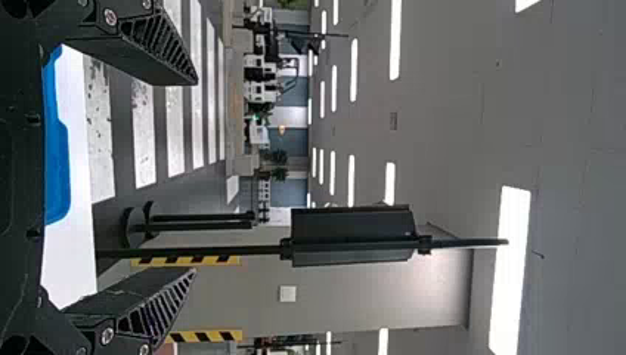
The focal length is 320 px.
**I'm trying to tell which is farther from the camera, the point at (262,45) or the point at (321,303).**
the point at (262,45)

**Am I right that the point at (120,179) is closer to the camera than the point at (76,206), or not? Return a boolean.**
false

**Please compute the straight-line distance between the point at (76,206) and the point at (260,269).**
198 centimeters

**Please tell me the depth of the point at (260,269) as seen from the camera.**
240 centimeters

**Which is the more distant of the point at (513,185) and the point at (338,79)?**
the point at (338,79)

